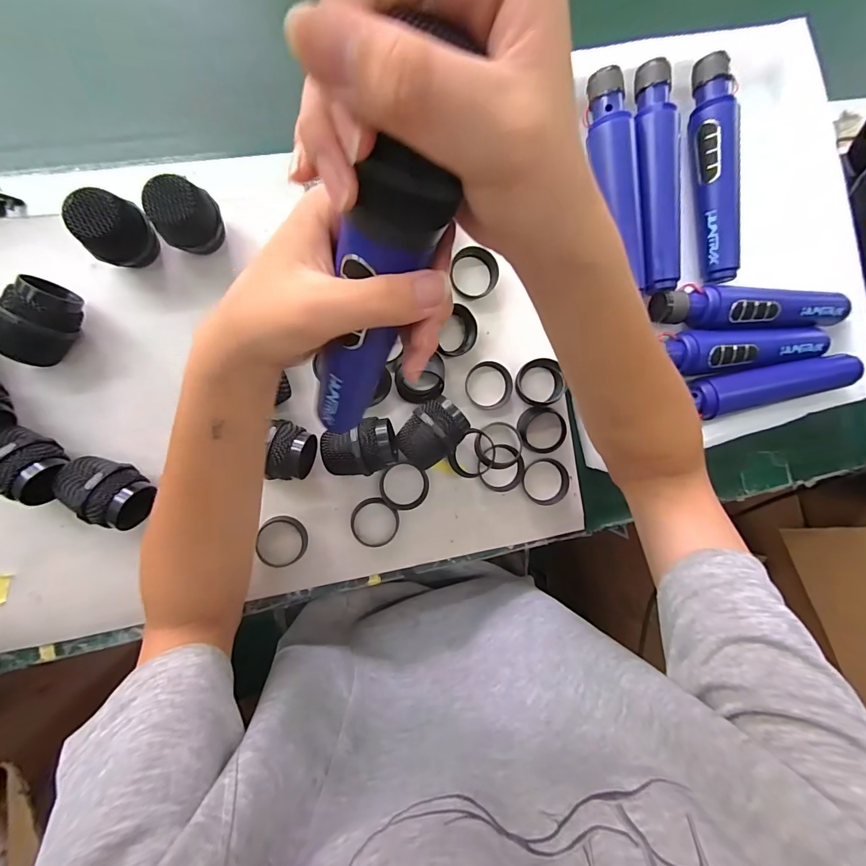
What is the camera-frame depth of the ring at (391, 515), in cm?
37.9
